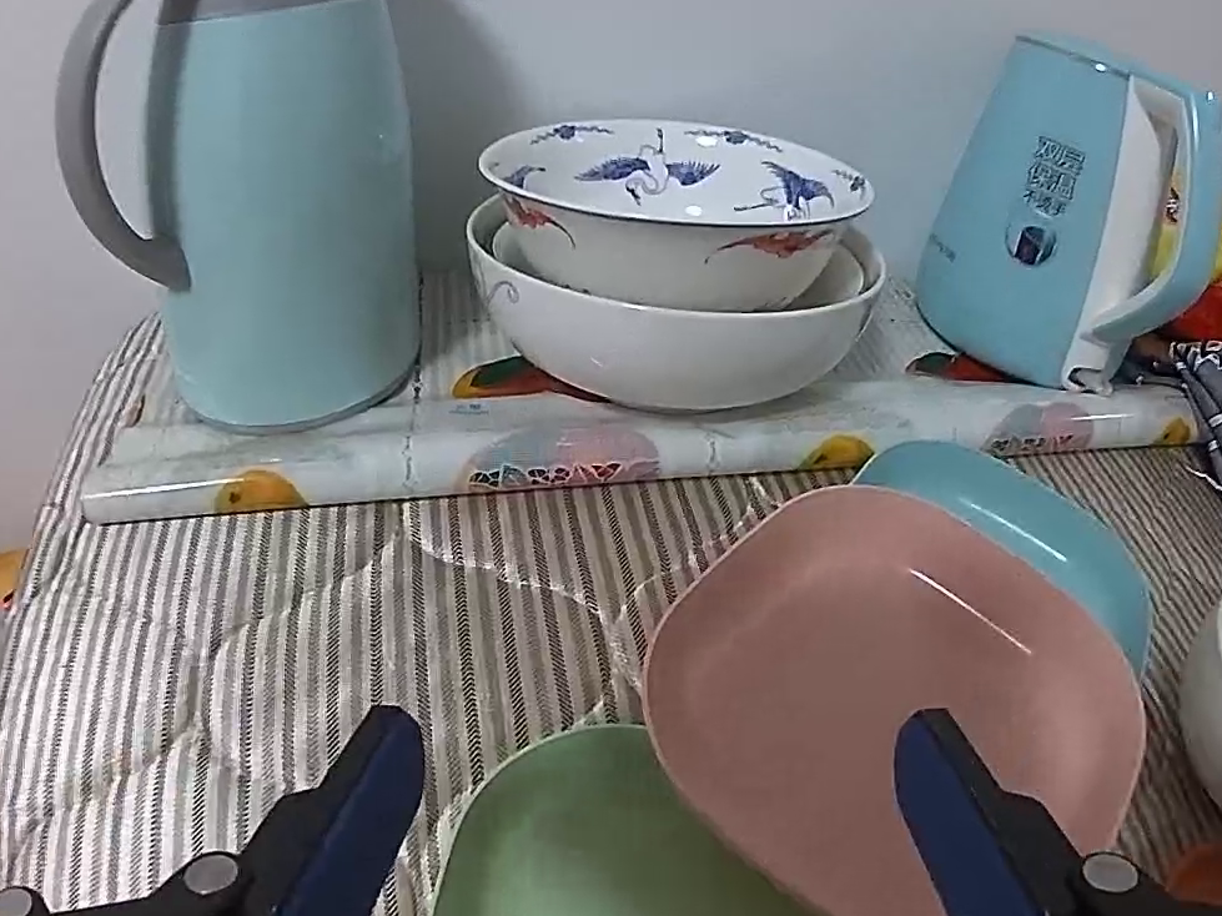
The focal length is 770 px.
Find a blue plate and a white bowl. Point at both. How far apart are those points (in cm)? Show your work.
Blue plate: pixel (986, 492), depth ≈ 32.3 cm
White bowl: pixel (647, 357), depth ≈ 28.7 cm
Gap in the image plane ≈ 16.0 cm
Depth gap = 32.3 - 28.7 = 3.6 cm
Straight-line distance = √(gap in the image plane² + depth gap²) = √(16.0² + 3.6²) = 16.4 cm
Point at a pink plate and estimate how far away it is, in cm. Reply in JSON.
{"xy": [861, 605], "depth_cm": 24.4}
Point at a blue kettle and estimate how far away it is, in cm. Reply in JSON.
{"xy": [280, 177], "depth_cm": 24.3}
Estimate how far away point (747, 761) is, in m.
0.205
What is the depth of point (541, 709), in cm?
24.7
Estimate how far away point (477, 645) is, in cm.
26.0
